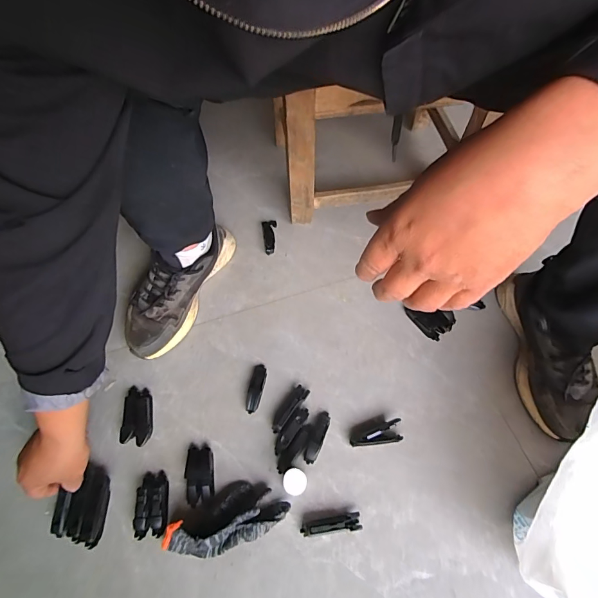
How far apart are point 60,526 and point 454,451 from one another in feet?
1.926

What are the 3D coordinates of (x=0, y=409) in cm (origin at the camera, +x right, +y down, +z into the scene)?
(-49.2, 18.2, 60.6)

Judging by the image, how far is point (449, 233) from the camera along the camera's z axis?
224 millimetres

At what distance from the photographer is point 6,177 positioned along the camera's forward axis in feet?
0.754

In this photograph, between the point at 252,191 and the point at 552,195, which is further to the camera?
the point at 252,191

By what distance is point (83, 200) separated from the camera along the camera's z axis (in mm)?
263

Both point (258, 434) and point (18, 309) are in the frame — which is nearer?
point (18, 309)

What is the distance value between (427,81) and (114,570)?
2.164 feet

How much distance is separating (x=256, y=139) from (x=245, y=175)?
137 mm

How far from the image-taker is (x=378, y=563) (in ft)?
1.665

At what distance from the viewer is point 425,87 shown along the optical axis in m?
0.243

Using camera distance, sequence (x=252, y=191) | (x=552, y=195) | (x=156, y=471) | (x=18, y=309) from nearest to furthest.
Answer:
(x=552, y=195)
(x=18, y=309)
(x=156, y=471)
(x=252, y=191)

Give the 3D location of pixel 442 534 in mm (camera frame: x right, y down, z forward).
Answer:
(205, 336, 525)

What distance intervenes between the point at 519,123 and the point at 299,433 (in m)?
0.505

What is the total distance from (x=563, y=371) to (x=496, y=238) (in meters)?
0.482

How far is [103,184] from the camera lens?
10.59 inches

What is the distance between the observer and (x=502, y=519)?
21.13 inches

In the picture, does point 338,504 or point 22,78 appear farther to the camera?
point 338,504

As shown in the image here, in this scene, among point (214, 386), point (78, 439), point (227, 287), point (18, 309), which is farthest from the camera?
point (227, 287)

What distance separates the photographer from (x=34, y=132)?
216 millimetres

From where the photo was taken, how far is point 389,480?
0.559 m

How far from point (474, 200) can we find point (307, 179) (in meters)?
0.512

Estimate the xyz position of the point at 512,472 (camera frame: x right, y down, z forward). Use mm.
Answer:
(328, 267, 564)
